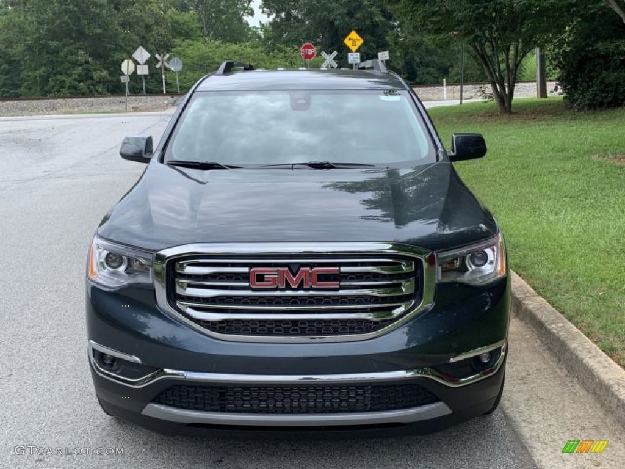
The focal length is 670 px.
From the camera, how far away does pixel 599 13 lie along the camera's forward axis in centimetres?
1672

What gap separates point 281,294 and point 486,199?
5805 millimetres

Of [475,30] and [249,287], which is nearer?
[249,287]

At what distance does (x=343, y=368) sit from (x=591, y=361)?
1.77 m

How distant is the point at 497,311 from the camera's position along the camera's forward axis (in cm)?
296

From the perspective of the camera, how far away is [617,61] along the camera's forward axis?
18.0 meters

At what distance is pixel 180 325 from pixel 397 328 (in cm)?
91

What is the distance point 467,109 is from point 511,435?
20.8m

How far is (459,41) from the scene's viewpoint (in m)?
19.6

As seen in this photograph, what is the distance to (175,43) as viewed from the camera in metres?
72.0

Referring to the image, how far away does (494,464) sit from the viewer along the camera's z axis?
3119 mm

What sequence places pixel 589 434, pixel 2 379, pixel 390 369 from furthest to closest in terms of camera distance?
1. pixel 2 379
2. pixel 589 434
3. pixel 390 369

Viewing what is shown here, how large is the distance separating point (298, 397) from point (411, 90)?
2.77 meters

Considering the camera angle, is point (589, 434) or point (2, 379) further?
point (2, 379)

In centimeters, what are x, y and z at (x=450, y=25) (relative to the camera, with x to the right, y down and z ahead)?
(386, -583, 1859)

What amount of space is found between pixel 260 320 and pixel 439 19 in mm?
17347

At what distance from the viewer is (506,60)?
65.6 feet

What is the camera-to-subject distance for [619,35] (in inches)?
701

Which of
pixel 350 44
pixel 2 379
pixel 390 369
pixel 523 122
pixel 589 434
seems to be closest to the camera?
pixel 390 369

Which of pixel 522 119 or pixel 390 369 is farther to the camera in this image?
pixel 522 119

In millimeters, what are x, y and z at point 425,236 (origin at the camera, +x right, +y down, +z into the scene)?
(492, 7, 2910)

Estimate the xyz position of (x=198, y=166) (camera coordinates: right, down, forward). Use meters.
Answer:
(-0.67, -0.40, 3.92)

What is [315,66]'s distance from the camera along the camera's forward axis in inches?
2216
